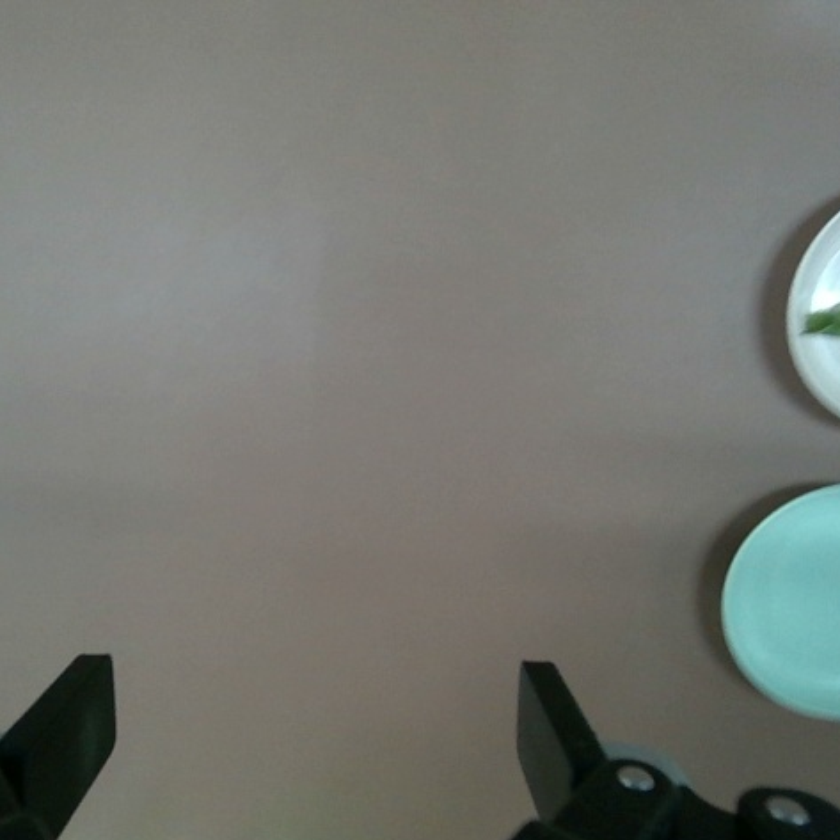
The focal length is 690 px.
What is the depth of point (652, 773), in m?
0.105
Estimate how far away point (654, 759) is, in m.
0.613
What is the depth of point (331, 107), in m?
0.571
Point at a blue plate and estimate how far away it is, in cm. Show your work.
Position in the image: (823, 594)
Opposite edges: (822, 489), (822, 716)
Apparent span = 716 - 489 = 227 px
Actual span ≈ 19.3 cm
Depth = focal length * actual span / apparent span = 690 * 19.3 / 227 = 58.7 cm
